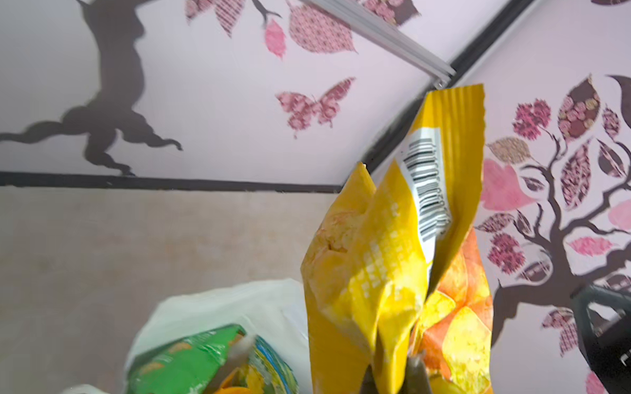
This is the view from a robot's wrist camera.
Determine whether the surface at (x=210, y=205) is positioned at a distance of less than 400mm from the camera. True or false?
False.
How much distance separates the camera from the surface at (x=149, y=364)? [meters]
It's roughly 0.370m from the lens.
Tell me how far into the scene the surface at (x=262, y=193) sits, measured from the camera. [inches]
Maybe 32.9in.
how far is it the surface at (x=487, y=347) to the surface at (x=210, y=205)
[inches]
My estimate is 26.4in.
